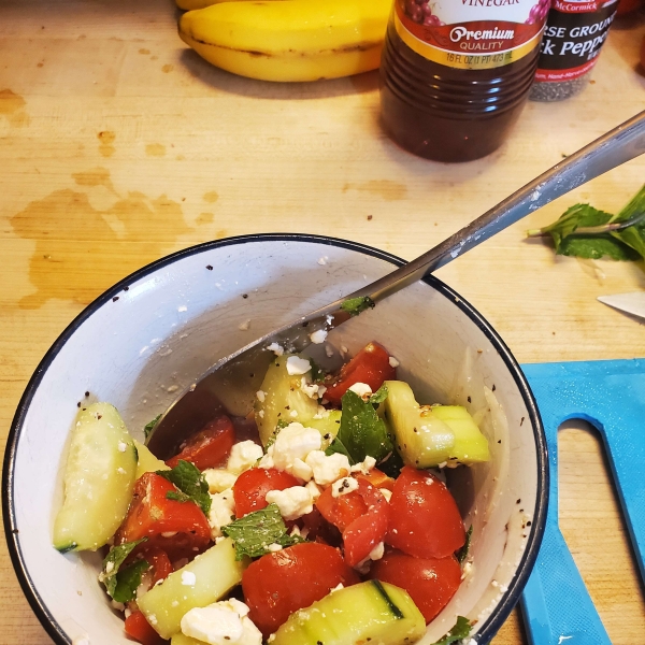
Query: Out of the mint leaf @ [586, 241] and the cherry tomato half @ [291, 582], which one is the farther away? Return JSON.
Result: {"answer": "mint leaf"}
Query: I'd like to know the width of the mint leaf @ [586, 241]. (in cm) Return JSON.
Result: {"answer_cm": 2.0}
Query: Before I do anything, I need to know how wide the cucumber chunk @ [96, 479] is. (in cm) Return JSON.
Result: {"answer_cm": 1.8}
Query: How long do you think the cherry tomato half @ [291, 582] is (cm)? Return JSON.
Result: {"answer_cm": 2.6}
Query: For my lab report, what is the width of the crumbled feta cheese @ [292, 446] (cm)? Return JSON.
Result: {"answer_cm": 1.4}
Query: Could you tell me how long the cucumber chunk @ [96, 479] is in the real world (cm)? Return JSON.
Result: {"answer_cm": 3.9}
